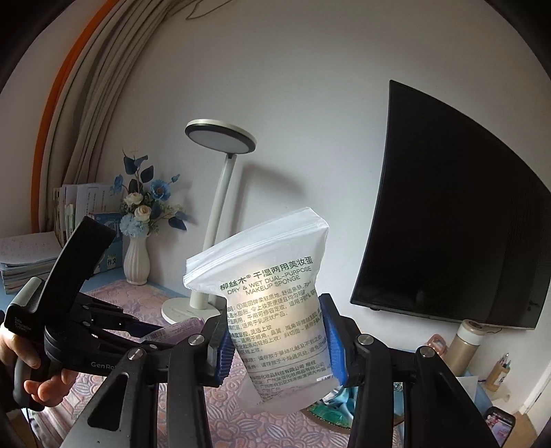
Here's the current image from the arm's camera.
Which is nearer to the camera, would you say: the surface at <123, 151> or the surface at <252, 114>? -> the surface at <252, 114>
What's the straight distance from the surface at <374, 322> over to the surface at <235, 401>? -> about 42.6 centimetres
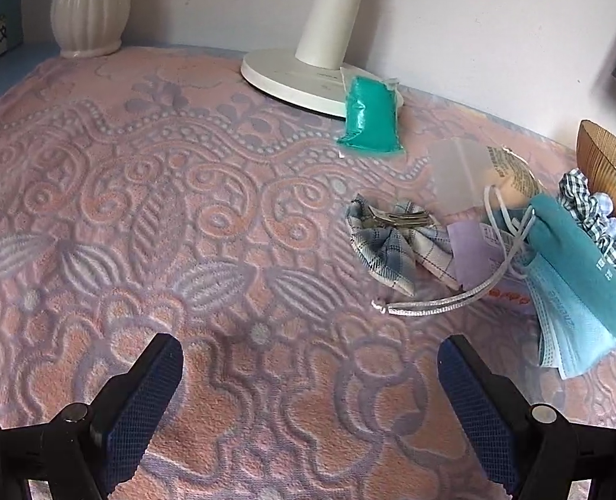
Which is nearer to the camera, would you say: the surface at <283, 448> or the surface at <414, 132>? -> the surface at <283, 448>
What's the straight distance from the surface at <254, 409> over to the surface at <283, 448>? -> about 1.8 centimetres
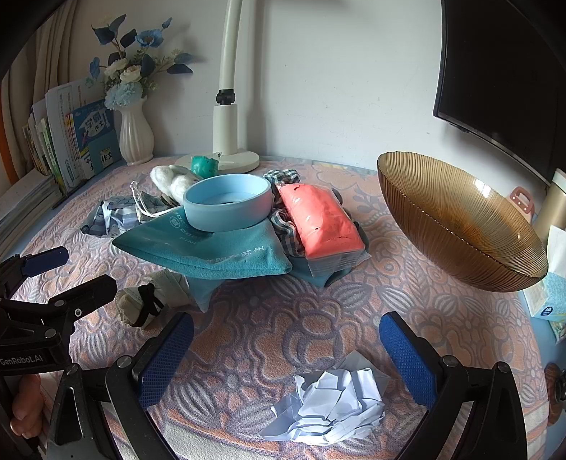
Which is nearer to the camera, would you say: the surface at <369, 360> or the surface at <343, 123>? -> the surface at <369, 360>
What's the straight distance from the surface at <370, 327> over to the surface at <322, 142>? -> about 38.5 centimetres
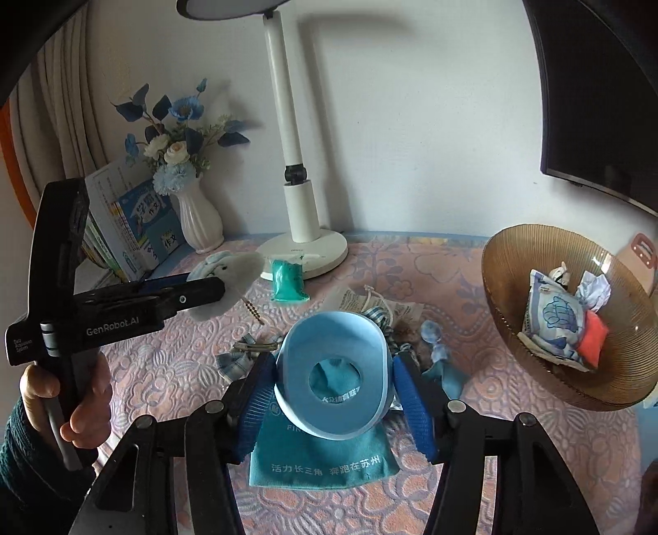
Which is nearer to the camera, would you say: the surface at <487, 473> or the surface at <410, 296>? -> the surface at <487, 473>
What's the straight distance from the surface at <487, 473> over to the surface at <279, 324>? -> about 27.7 centimetres
